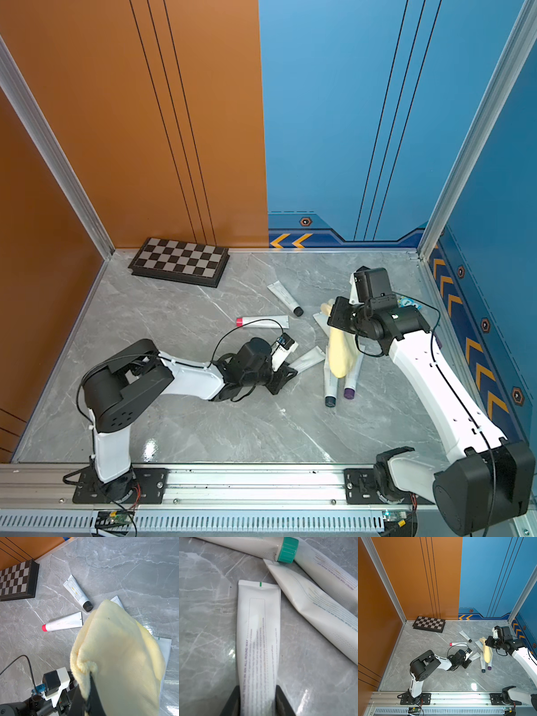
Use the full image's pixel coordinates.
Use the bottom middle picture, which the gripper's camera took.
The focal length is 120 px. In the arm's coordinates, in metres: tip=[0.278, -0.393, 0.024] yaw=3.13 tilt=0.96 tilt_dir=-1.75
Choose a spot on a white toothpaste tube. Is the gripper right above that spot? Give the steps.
White toothpaste tube: pixel (258, 636)
Going straight down, the gripper lands at: (258, 691)
Gap right in the image: about -0.001 m
Gap up in the image: about 0.040 m
Image right, in the arm's axes = (cos(yaw), sin(yaw)) = (cos(3.13), sin(3.13)) = (-1.000, 0.012)
Image up, in the arm's axes = (-sin(yaw), cos(yaw)) = (-0.012, -1.000)
Move = gap right * image right + gap up * image up = -0.001 * (-1.000, 0.012) + 0.040 * (-0.012, -1.000) = (0.001, -0.040) m
Target = tip + move = (0.278, -0.393) + (0.001, -0.040) = (0.279, -0.433) m
Length of the move = sqrt(0.001^2 + (-0.040)^2) = 0.040 m
Lined up (within 0.02 m)? 0.040 >= 0.02, so no
